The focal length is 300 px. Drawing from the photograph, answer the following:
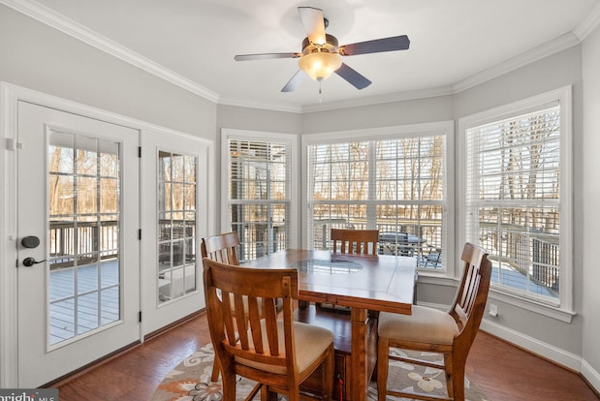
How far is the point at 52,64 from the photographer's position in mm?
2179

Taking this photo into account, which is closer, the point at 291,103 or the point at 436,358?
the point at 436,358

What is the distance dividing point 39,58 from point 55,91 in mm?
216

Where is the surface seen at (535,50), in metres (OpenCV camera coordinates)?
(2.02, -1.28, 2.61)

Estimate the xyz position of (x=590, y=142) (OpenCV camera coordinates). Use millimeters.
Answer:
(2135, -422, 2226)

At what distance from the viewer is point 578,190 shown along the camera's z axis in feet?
7.77

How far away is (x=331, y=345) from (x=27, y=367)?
2020 millimetres

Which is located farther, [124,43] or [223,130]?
[223,130]

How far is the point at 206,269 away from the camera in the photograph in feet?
4.73

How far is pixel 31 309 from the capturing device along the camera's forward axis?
204cm

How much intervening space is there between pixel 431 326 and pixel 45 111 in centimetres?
290

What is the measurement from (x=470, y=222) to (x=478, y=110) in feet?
3.86

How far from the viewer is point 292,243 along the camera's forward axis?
4.16m

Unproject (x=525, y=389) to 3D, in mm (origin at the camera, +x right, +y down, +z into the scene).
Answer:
(1581, 1327, 2108)

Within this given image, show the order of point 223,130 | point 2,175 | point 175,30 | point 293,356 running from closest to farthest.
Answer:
point 293,356, point 2,175, point 175,30, point 223,130

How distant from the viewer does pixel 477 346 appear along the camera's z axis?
2756 mm

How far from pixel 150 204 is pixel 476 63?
3391 millimetres

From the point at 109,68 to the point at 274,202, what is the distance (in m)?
2.30

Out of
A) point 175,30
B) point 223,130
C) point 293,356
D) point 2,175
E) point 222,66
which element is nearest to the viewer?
point 293,356

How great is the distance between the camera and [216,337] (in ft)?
4.94

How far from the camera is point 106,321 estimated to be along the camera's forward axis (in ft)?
8.34

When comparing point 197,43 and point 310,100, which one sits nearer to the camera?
point 197,43

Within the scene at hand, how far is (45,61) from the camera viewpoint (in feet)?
7.00
